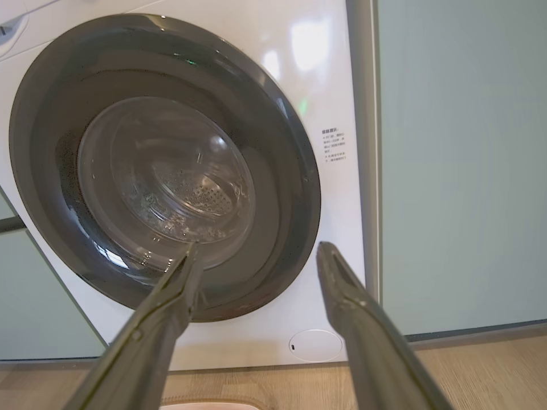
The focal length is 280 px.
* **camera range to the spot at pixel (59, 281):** 22.4 in
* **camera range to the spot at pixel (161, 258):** 20.7 in
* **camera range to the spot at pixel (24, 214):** 19.2 in
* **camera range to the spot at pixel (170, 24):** 13.5 in
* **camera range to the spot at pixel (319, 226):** 18.5 in
